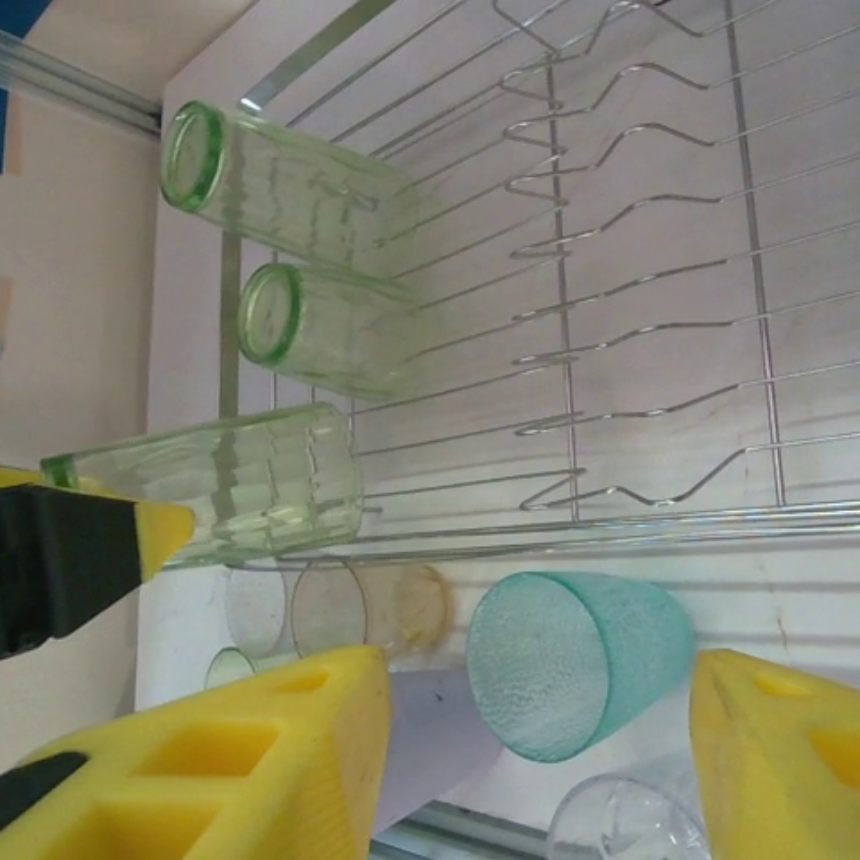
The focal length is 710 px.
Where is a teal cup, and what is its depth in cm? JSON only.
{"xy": [572, 653], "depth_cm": 28.3}
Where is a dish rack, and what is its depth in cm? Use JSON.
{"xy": [674, 269], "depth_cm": 37.6}
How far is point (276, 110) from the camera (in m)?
0.651
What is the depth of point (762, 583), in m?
0.334
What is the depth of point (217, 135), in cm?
37.6
